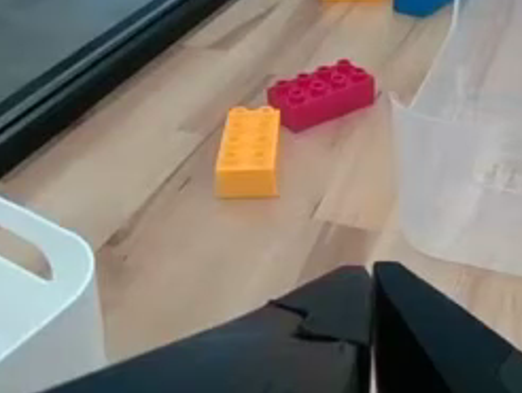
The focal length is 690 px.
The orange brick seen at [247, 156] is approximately 3.2 centimeters in width.
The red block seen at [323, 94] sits 43.9 centimeters from the camera.
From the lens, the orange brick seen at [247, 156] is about 38.0 centimeters away.
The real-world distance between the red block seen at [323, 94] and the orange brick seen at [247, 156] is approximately 8.4 centimeters.
